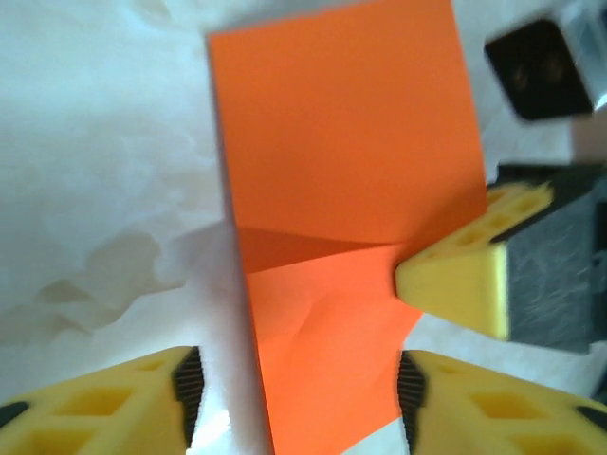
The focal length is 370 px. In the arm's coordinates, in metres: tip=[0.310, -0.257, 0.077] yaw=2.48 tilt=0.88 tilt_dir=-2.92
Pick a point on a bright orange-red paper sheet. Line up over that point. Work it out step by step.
Bright orange-red paper sheet: pixel (353, 147)
Spot straight below the gripper: (198, 342)
Error right in the image ≈ 0.040 m
Error up in the image ≈ 0.076 m
Image right, in the arm's axes = (cos(yaw), sin(yaw)) = (cos(2.48), sin(2.48)) = (-0.789, 0.614)
Image up, in the arm's axes = (-sin(yaw), cos(yaw)) = (-0.614, -0.789)
Move = error right × image right + error up × image up = 0.040 × (-0.789, 0.614) + 0.076 × (-0.614, -0.789) = (-0.078, -0.035) m
Target = tip + move = (0.310, -0.257) + (-0.078, -0.035) = (0.232, -0.292) m
Length of the move = √((-0.078)² + (-0.035)²) = 0.085 m
Lined up already (within 0.02 m)? 0.085 ≥ 0.02, so no
